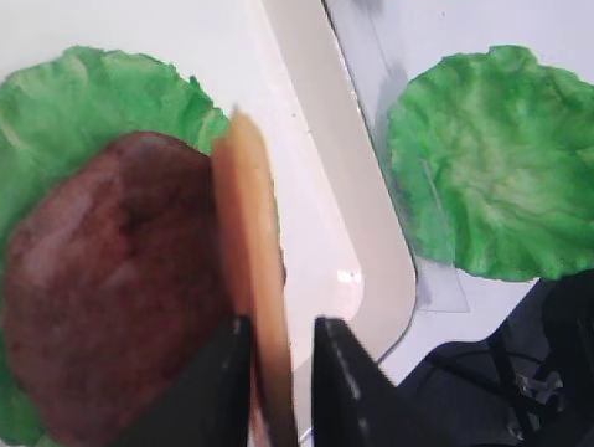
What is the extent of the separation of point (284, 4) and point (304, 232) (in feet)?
0.32

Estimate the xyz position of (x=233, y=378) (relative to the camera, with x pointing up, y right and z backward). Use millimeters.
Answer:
(-23, -10, -93)

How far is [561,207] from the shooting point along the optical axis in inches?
11.15

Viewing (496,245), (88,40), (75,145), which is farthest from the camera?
(496,245)

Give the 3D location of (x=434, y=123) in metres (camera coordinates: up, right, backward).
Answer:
(0.048, 0.067, -0.296)

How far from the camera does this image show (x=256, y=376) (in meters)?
0.11

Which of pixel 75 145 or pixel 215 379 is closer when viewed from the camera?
pixel 215 379

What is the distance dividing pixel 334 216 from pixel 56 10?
143 mm

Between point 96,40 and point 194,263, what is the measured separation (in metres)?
0.09

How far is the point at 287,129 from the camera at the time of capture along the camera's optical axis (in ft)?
0.85

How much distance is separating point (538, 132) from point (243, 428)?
21.9 centimetres

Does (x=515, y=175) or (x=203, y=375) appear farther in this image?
(x=515, y=175)

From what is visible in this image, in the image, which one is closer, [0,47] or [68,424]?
[68,424]

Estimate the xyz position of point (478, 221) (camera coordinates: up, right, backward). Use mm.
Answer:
(1, 90, -307)

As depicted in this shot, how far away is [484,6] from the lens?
0.38m

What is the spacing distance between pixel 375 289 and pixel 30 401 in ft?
0.54

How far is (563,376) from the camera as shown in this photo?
1.494 feet

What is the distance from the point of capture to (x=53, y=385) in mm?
147

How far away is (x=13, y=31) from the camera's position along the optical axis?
18.6cm

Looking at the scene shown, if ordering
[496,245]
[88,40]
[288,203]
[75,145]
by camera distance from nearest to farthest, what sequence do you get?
[75,145] → [88,40] → [288,203] → [496,245]

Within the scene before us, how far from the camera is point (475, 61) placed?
10.67 inches

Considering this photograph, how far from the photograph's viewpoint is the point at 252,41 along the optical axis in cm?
24.8

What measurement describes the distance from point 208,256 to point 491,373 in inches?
56.34
